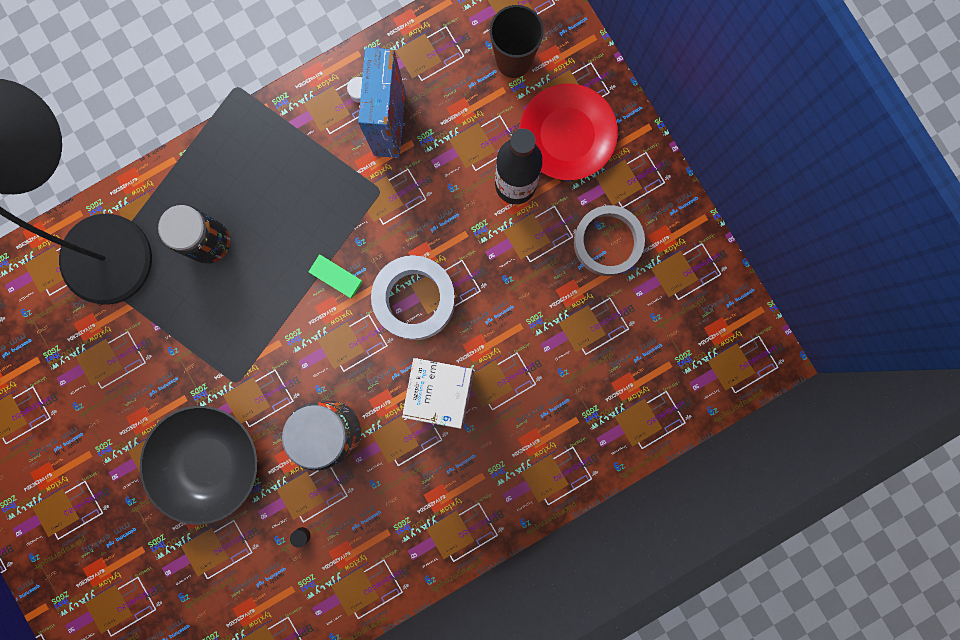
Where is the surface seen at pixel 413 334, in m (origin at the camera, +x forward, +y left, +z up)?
(1.217, 0.092, -0.020)

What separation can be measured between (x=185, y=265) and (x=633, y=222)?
647mm

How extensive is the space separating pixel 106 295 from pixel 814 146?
0.952 metres

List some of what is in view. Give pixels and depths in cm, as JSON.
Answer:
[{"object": "plate", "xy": [571, 130], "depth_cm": 128.2}, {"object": "jar", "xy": [321, 434], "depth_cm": 112.7}]

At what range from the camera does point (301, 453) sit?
1.125 m

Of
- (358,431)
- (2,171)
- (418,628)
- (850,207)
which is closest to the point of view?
(850,207)

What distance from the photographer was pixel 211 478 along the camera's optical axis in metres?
1.247

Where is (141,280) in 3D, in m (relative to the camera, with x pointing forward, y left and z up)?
(1.256, 0.483, 0.056)

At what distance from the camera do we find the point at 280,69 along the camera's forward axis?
2.017 metres

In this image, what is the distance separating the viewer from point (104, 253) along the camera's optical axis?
125.6 centimetres

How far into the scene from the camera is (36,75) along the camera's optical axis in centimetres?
201.8

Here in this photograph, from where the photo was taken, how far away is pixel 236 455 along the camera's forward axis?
1.249 metres

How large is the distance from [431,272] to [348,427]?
243mm

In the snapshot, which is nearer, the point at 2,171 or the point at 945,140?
the point at 2,171

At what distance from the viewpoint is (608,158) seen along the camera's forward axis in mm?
1265

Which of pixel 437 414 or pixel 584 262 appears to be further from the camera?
pixel 584 262

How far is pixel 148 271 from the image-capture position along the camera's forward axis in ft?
4.138

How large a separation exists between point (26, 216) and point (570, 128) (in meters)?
1.362
